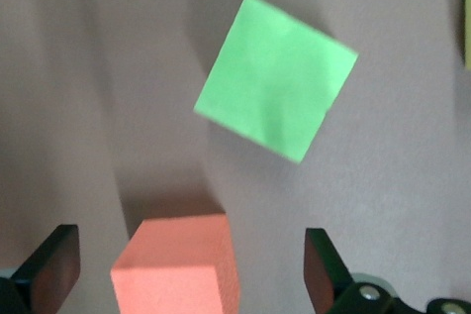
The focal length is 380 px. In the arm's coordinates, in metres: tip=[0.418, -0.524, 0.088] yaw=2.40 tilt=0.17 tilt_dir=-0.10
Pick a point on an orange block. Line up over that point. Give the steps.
Orange block: pixel (178, 273)
Going straight down, the gripper lands at: (220, 168)
Offset right in the picture ≈ -0.017 m
Offset up in the picture ≈ -0.040 m
Picture right, in the arm's axes = (cos(yaw), sin(yaw)) = (cos(2.40), sin(2.40)) = (-0.737, 0.675)
Picture up, in the arm's axes = (-sin(yaw), cos(yaw)) = (-0.675, -0.737)
Move = offset right · picture right + offset up · picture up = -0.017 · (-0.737, 0.675) + (-0.040) · (-0.675, -0.737) = (0.040, 0.018) m
Target = tip + move = (0.418, -0.524) + (0.040, 0.018) = (0.458, -0.506) m
Length of the move = √(0.040² + 0.018²) = 0.044 m
Lined up already (within 0.02 m)? 0.044 ≥ 0.02, so no
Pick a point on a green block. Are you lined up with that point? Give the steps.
Green block: pixel (277, 76)
Going straight down, the gripper lands at: (220, 168)
Offset right in the picture ≈ 0.036 m
Offset up in the picture ≈ 0.069 m
Picture right, in the arm's axes = (cos(yaw), sin(yaw)) = (cos(2.40), sin(2.40)) = (-0.737, 0.675)
Picture up, in the arm's axes = (-sin(yaw), cos(yaw)) = (-0.675, -0.737)
Move = offset right · picture right + offset up · picture up = 0.036 · (-0.737, 0.675) + 0.069 · (-0.675, -0.737) = (-0.073, -0.027) m
Target = tip + move = (0.418, -0.524) + (-0.073, -0.027) = (0.345, -0.551) m
Length of the move = √((-0.073)² + (-0.027)²) = 0.078 m
Lined up (within 0.02 m)? 0.078 ≥ 0.02, so no
